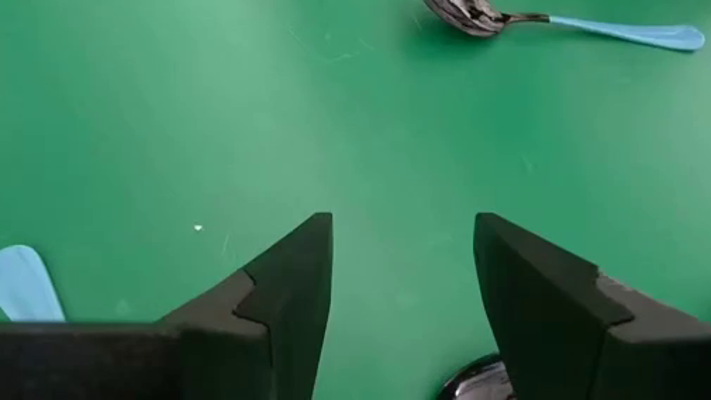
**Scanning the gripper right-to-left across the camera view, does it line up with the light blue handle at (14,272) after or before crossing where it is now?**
after

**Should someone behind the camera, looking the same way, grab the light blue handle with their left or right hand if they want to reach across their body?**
right

